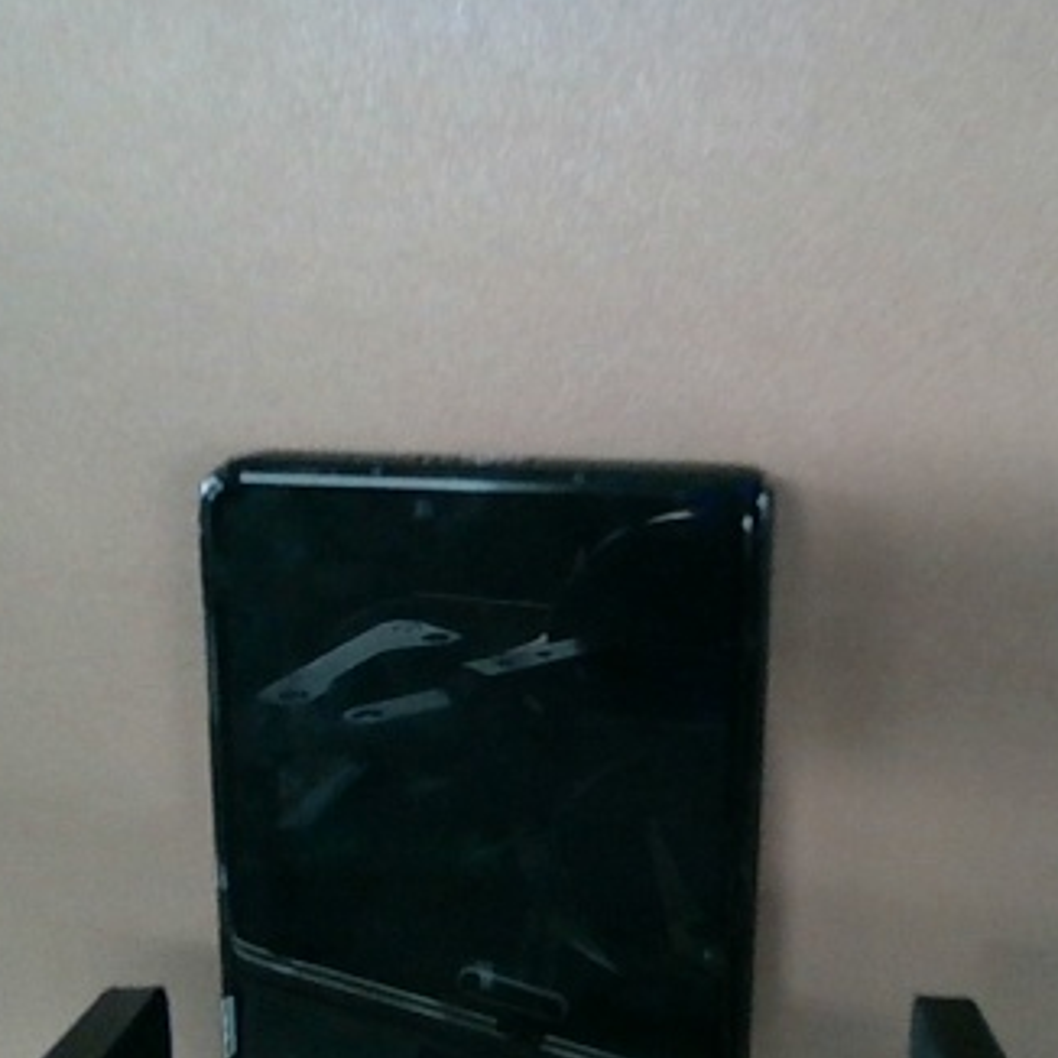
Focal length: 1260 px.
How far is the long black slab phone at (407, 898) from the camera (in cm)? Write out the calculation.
True size ≈ 7.2 cm
Edge pixels: (219, 898), (754, 898)
Size in the image = 754 − 219 = 535 px
Depth = focal length × true size / size in the image = 1260 × 7.2 / 535 = 17.0 cm
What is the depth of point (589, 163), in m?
0.153
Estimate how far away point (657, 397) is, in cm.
15.9
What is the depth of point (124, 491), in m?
0.166
